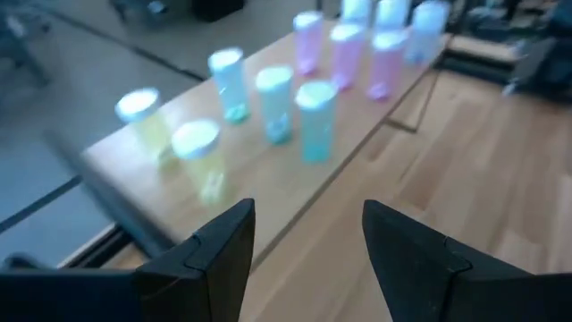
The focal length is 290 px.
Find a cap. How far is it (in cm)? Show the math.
Pixel: (316, 92)
Edges: (297, 95), (335, 95)
Apparent size = 335 - 297 = 38 px
Physical size ≈ 2.7 cm
Depth = focal length × physical size / apparent size = 290 × 2.7 / 38 = 20.6 cm
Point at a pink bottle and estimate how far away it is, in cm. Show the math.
Pixel: (308, 19)
Edges: (296, 42), (320, 42)
Apparent size = 320 - 296 = 24 px
Physical size ≈ 2.8 cm
Depth = focal length × physical size / apparent size = 290 × 2.8 / 24 = 33.8 cm
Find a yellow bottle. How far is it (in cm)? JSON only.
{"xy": [138, 105], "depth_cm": 22.6}
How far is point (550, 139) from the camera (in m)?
0.447
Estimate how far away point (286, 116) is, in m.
0.243
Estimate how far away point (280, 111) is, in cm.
23.3
